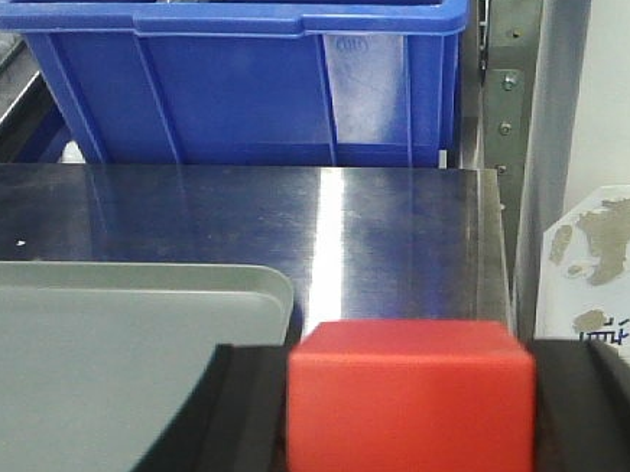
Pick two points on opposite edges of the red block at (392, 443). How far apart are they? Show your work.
True span ≈ 3.2 cm
Edge pixels: (288, 443), (533, 443)
Span in pixels = 533 − 288 = 245 px
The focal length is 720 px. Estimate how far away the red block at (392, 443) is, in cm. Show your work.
Depth = focal length × true span ÷ span in pixels = 720 × 3.2 ÷ 245 = 9.4 cm
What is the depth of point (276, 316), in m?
0.450
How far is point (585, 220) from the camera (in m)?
0.868
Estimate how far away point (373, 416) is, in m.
0.092
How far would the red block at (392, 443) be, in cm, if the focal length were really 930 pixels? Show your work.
Depth = focal length × true span ÷ span in pixels = 930 × 3.2 ÷ 245 = 12.1 cm
